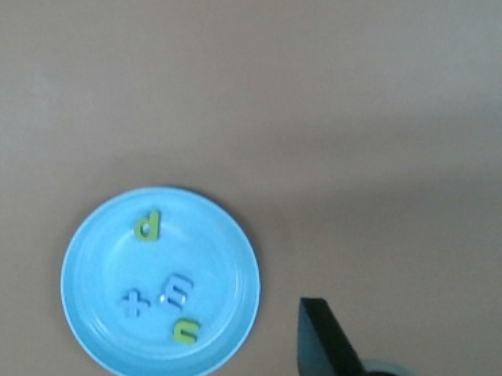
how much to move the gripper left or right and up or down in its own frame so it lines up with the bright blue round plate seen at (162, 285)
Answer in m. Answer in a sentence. Aligning the claw with the bright blue round plate seen at (162, 285) in the end effector's frame takes 0.005 m left and 0.133 m down.
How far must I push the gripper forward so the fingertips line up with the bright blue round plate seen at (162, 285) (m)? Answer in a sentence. The bright blue round plate lies ahead of the gripper tips, along the gripper axis, by 0.370 m.
